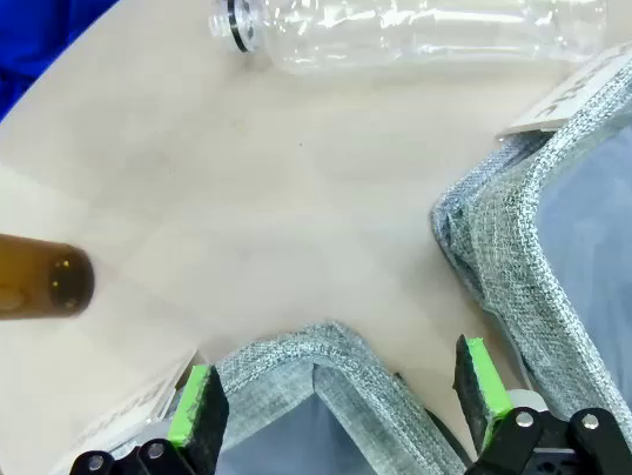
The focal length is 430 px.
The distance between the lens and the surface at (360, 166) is 25 centimeters.
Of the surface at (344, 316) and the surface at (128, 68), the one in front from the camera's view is the surface at (344, 316).
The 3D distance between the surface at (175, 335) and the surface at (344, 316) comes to 11 centimeters.
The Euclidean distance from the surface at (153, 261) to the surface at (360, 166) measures 15 centimeters.
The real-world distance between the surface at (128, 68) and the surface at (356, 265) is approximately 23 centimeters.
